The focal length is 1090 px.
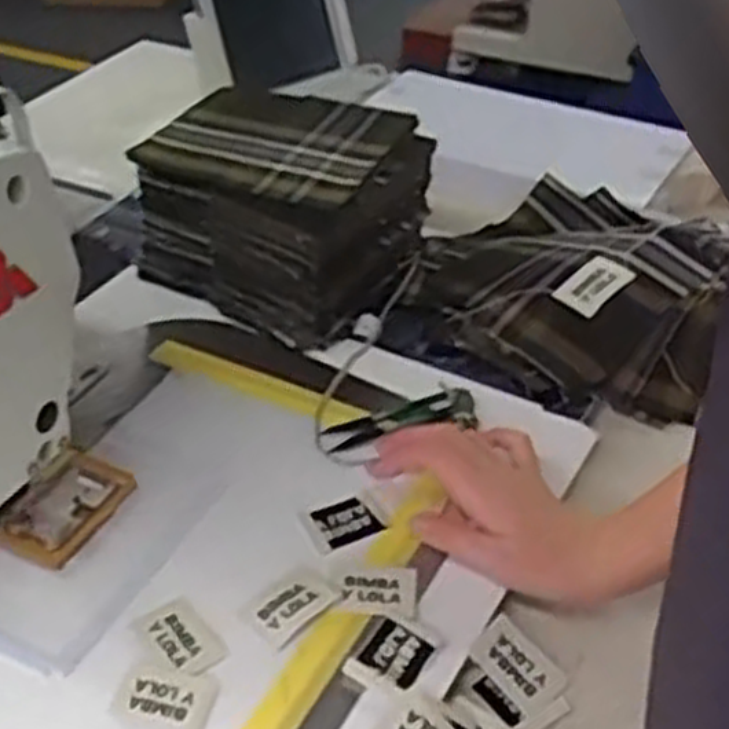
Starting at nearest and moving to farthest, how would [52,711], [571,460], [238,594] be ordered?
[52,711]
[238,594]
[571,460]

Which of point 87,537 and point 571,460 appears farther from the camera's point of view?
point 571,460

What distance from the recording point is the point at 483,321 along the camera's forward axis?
79.0 cm

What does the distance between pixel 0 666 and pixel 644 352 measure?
46.1 centimetres

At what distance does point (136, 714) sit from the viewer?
544mm

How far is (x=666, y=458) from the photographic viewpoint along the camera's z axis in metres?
0.749

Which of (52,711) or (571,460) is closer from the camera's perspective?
(52,711)

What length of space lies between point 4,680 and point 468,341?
39.1 cm

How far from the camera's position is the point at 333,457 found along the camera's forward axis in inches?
27.41

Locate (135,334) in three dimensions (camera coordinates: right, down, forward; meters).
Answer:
(-0.170, -0.022, 0.801)

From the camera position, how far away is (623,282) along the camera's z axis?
78.5 centimetres

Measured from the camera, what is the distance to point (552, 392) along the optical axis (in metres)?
0.759

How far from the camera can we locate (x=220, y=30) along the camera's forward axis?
1.028m

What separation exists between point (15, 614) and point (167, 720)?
0.111 metres

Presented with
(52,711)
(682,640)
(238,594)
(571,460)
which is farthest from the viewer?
(571,460)

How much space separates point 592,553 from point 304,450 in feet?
0.662

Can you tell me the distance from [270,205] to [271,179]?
0.025m

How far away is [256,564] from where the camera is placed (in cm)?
62.5

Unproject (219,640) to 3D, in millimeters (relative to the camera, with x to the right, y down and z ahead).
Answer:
(-77, 147, 581)

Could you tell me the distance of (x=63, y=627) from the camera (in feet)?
1.901

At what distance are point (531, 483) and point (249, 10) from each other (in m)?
0.608

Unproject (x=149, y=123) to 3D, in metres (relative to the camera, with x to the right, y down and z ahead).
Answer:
(-0.234, -0.262, 1.167)

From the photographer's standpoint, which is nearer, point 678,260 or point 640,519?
point 640,519
